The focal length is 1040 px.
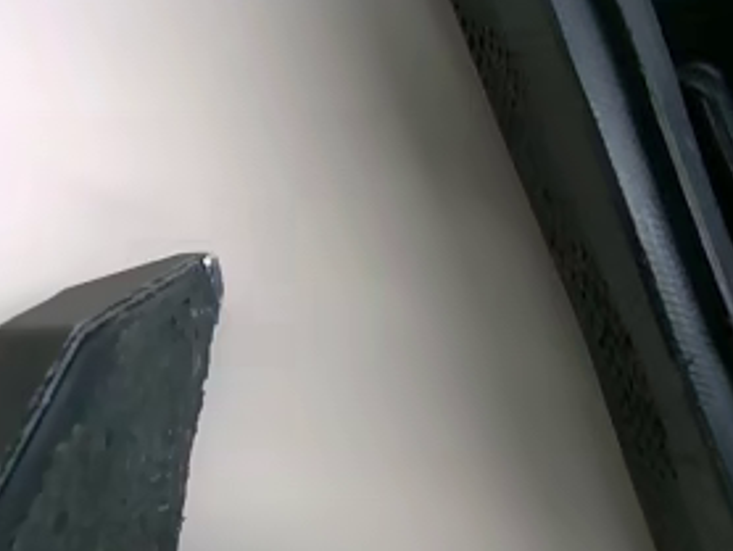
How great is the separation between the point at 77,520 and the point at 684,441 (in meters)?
0.047

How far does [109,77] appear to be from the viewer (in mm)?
110

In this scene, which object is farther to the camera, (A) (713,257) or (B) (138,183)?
(B) (138,183)

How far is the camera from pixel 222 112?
0.110 metres

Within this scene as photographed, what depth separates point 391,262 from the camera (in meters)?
0.107

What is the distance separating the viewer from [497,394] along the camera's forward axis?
0.106 meters

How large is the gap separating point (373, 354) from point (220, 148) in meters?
0.026

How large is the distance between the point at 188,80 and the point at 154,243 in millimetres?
18

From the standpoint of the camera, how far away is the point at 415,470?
0.104 metres

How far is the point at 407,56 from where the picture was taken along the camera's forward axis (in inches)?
4.44

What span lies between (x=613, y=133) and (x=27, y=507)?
0.161ft

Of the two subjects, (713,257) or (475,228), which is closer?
(713,257)

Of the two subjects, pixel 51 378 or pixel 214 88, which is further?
pixel 214 88

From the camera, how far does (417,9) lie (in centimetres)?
11.4

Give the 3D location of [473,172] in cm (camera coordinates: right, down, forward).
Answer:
(1.1, -1.1, 11.1)

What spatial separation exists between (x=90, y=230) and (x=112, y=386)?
31 millimetres

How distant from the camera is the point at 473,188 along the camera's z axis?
11.0cm

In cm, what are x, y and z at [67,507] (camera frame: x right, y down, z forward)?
(-1.9, 1.5, 7.2)

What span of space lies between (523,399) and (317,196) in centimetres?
3.0

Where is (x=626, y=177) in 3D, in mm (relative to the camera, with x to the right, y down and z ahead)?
(21, -8, 81)

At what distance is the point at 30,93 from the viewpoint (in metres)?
0.109
